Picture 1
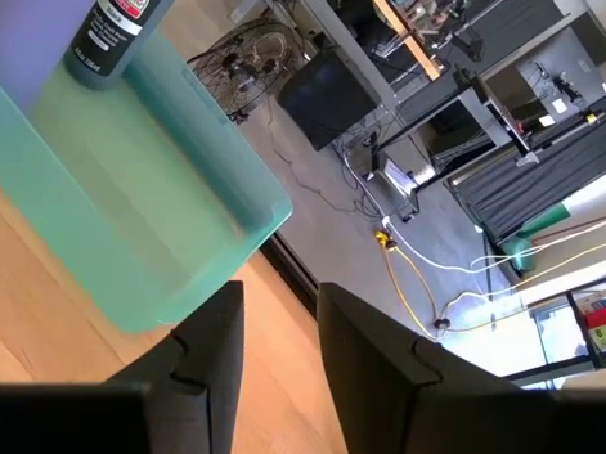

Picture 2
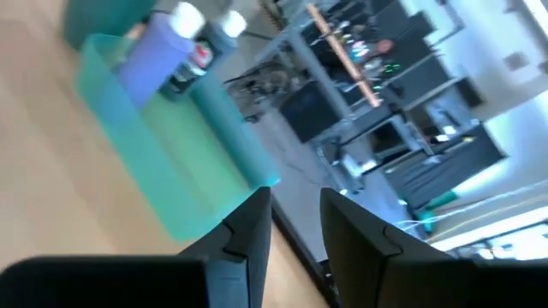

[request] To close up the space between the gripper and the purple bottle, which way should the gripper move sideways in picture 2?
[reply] Left
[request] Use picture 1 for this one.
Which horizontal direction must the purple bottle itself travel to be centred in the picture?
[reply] Right
